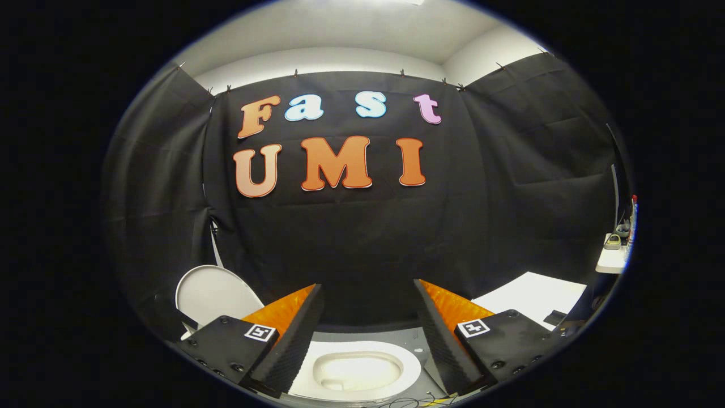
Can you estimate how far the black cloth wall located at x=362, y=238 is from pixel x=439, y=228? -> They're about 48.0 centimetres apart.
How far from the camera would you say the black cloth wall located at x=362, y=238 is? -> The camera is 101.7 centimetres from the black cloth wall located at x=362, y=238.
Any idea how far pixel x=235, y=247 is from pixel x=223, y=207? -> Close to 32.4 centimetres.
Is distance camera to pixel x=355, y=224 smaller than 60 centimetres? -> no
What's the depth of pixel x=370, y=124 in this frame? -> Roughly 94.2 centimetres from the viewpoint.
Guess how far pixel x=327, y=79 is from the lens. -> Around 86.7 centimetres.
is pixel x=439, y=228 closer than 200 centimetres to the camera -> yes
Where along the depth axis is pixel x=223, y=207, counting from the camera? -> Roughly 86.0 centimetres from the viewpoint.
